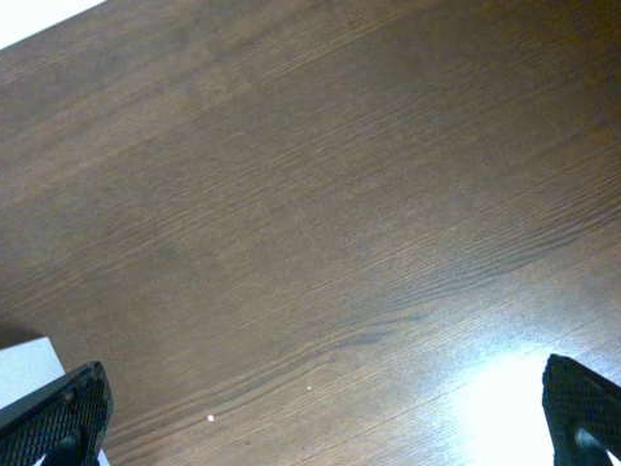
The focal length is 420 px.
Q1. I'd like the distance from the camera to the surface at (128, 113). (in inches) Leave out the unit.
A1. 16.3

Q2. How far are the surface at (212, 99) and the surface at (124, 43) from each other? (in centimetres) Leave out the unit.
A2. 10.6

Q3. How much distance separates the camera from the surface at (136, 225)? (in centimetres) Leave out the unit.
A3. 40.7

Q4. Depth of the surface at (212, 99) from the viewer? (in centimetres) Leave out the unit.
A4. 41.4

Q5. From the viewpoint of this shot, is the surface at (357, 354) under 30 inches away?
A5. yes

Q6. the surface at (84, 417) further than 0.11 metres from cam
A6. no

